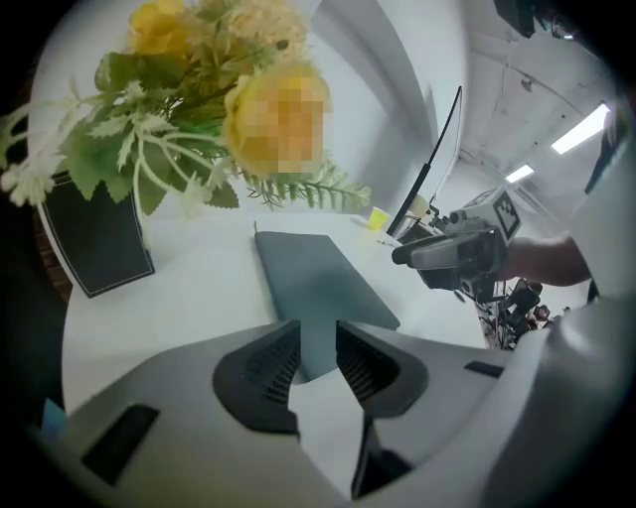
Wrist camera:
- Any idea how far point x=356, y=133 is from point x=268, y=304? Answer in centimeters.
= 75.1
- depth check: point x=382, y=257 vs point x=436, y=275, which is farther
= point x=382, y=257
- How much distance separates the camera from point x=356, y=133? Answer in centimeters.
= 55.9
- So how far away from us is point x=294, y=334 in this picture? Answer in centimeters.
= 10.5
- depth of point x=203, y=290
Answer in centimeters.
= 14.0
- what depth is point x=237, y=301 at
Answer in centimeters.
= 14.9
- How far away does point x=268, y=304 sit from the point where this was shot? Answer in centimeters.
= 16.2
